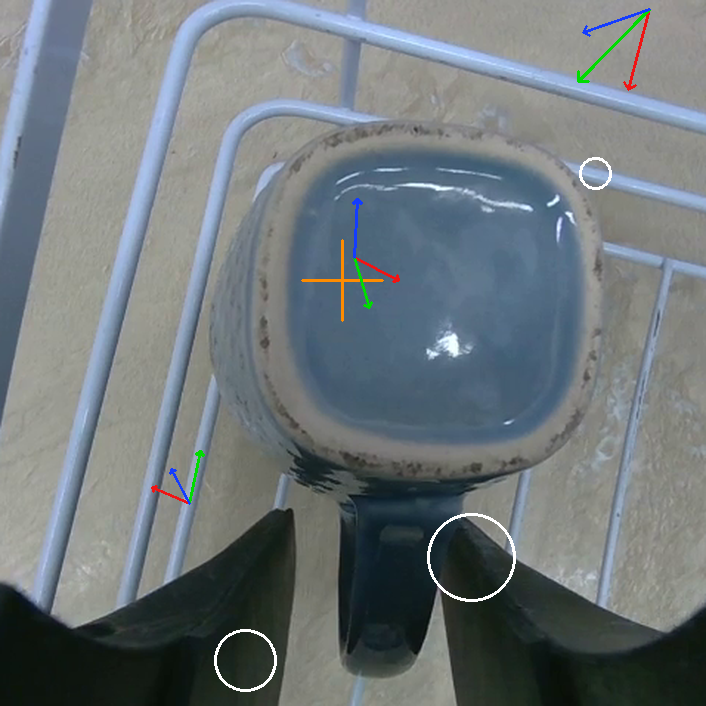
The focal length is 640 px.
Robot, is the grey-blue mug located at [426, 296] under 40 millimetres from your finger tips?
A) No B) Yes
A) No
